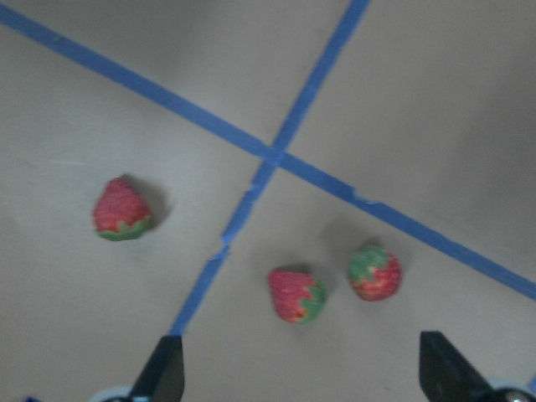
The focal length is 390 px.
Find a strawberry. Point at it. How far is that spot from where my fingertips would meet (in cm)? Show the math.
Where the fingertips would meet: at (298, 342), depth ≈ 16.0 cm
Strawberry: at (121, 213), depth ≈ 21.4 cm
Forward = object depth - fingertip depth = 21.4 - 16.0 = 5.4 cm
Right of the fingertips ≈ -9.3 cm
Down from the fingertips ≈ -5.1 cm
Total distance = √(forward² + right² + down²) = √(5.4² + (-9.3)² + (-5.1)²) = 11.9 cm
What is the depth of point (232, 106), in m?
0.22
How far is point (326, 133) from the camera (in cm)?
22.8
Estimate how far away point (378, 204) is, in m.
0.24
